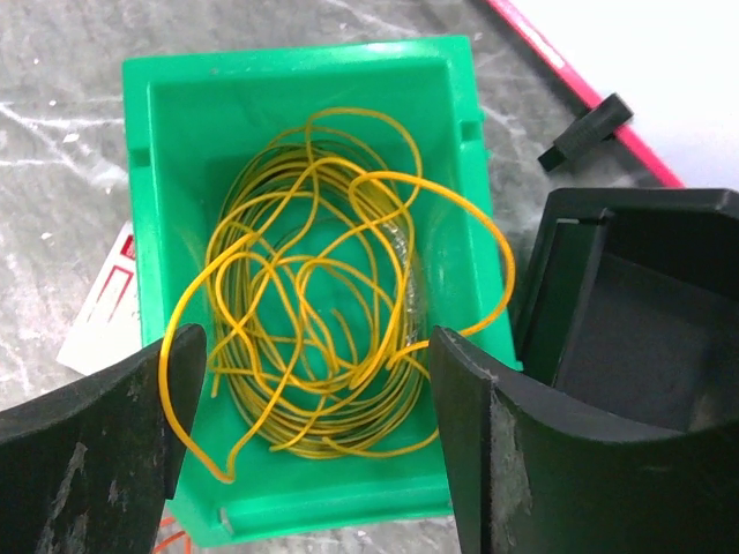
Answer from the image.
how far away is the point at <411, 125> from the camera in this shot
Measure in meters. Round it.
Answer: ~0.20 meters.
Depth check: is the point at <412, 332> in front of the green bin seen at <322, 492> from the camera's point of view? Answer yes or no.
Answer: No.
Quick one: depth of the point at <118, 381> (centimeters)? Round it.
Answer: ~9 centimeters.
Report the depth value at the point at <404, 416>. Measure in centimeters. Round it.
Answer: ~22 centimeters.
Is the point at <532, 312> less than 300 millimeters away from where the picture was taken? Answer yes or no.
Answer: Yes.
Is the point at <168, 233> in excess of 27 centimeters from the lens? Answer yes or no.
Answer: No.
